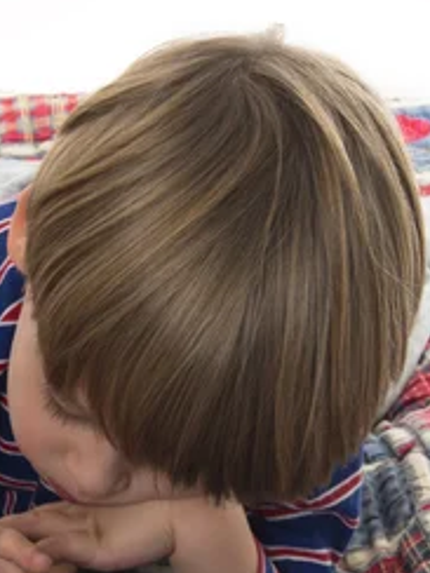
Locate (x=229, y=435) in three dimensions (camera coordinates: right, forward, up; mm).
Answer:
(7, 790, -74)

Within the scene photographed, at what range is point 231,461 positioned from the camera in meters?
0.80

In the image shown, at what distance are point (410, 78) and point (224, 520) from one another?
1.54 meters

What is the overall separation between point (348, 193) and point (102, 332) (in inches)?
5.6

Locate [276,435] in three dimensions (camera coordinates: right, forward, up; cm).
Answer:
(3, 80, -7)

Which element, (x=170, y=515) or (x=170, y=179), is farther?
(x=170, y=515)

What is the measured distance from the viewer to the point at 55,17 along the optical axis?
236cm

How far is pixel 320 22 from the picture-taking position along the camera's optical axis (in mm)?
2434

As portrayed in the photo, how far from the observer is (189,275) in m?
0.77

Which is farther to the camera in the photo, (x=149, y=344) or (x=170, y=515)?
(x=170, y=515)

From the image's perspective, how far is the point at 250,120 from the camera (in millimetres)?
811

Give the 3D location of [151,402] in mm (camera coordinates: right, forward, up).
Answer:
(-31, 780, -57)

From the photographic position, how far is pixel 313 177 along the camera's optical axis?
2.62 feet

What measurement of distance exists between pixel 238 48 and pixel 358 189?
12 cm

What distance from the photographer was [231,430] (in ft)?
2.59

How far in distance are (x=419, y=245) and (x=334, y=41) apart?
1586mm

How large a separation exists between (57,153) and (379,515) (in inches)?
18.5

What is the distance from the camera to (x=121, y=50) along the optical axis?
2.36 metres

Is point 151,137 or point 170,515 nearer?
point 151,137

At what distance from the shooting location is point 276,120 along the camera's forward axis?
0.81 metres

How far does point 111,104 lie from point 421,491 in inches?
18.3
